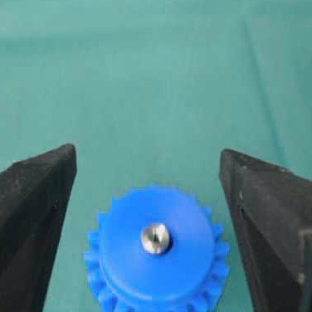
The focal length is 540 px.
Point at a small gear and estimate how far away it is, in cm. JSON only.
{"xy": [156, 257], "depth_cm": 22.4}
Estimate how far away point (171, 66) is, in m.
0.328
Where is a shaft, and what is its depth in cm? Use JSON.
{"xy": [154, 236], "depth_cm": 22.4}
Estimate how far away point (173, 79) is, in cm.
32.3
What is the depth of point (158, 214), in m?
0.234
